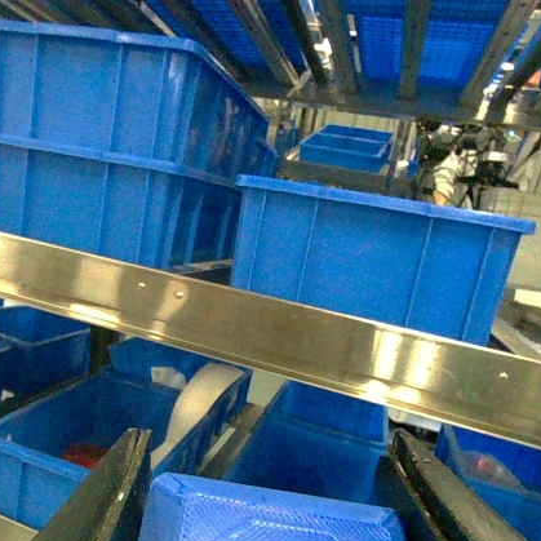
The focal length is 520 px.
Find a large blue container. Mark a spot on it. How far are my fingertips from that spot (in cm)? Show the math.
Where the fingertips would meet: at (268, 439), depth ≈ 10.0 cm
Large blue container: at (164, 103), depth ≈ 73.3 cm
Ahead = object depth - fingertip depth = 73.3 - 10.0 = 63.3 cm
Right of the fingertips ≈ -9.2 cm
Down from the fingertips ≈ -33.1 cm
Straight-line distance = √(ahead² + right² + down²) = √(63.3² + (-9.2)² + (-33.1)²) = 72.0 cm
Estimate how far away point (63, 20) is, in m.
1.167
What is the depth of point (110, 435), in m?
1.456
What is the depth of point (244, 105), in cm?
100.1
